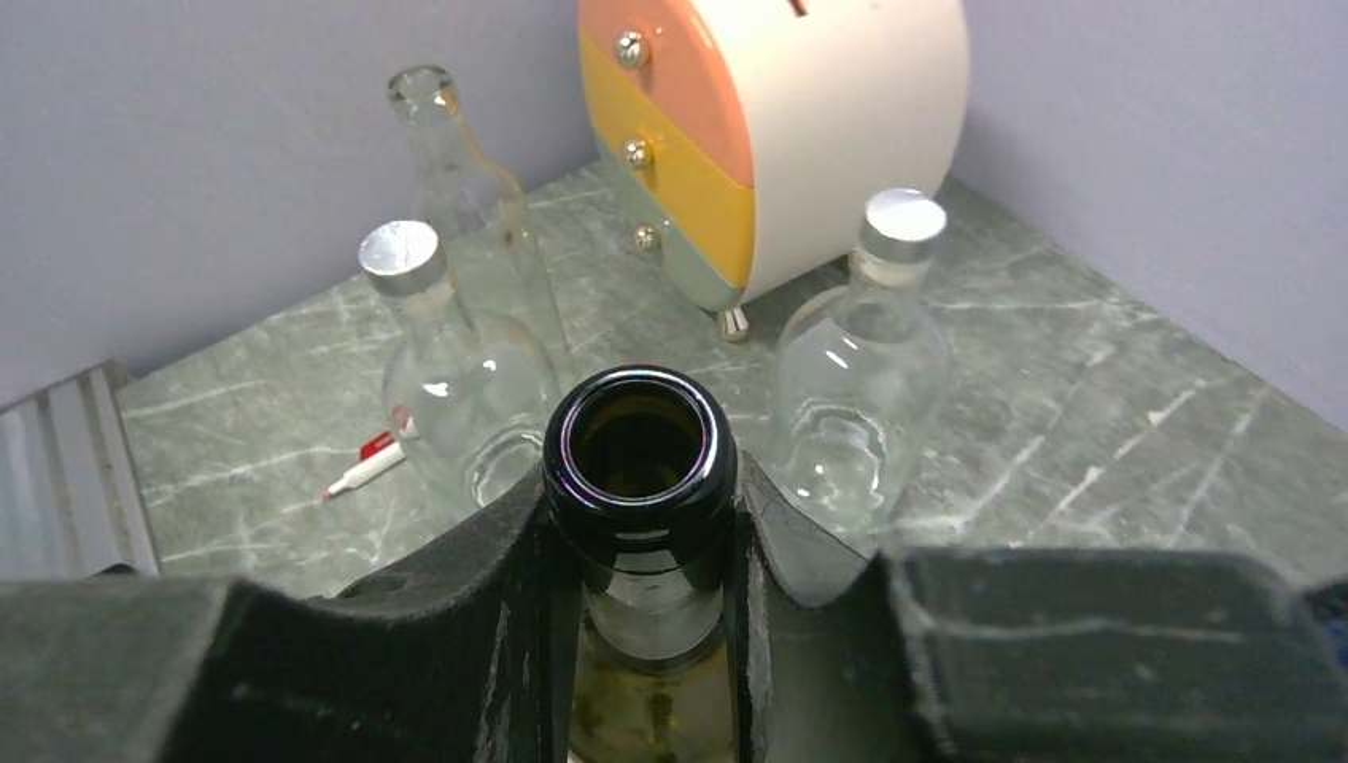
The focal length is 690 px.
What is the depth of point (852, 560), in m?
0.085
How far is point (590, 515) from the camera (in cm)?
9.7
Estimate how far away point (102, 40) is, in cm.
42.4
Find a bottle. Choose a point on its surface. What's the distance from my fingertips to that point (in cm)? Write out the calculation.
Where the fingertips would meet: pixel (659, 465), depth: about 14.9 cm
Bottle: pixel (863, 350), depth: about 33.6 cm
Forward = object depth - fingertip depth = 33.6 - 14.9 = 18.7 cm
Right of the fingertips: about 9.2 cm
Down from the fingertips: about -3.2 cm
Distance = sqrt(forward^2 + right^2 + down^2) = sqrt(18.7^2 + 9.2^2 + (-3.2)^2) = 21.1 cm
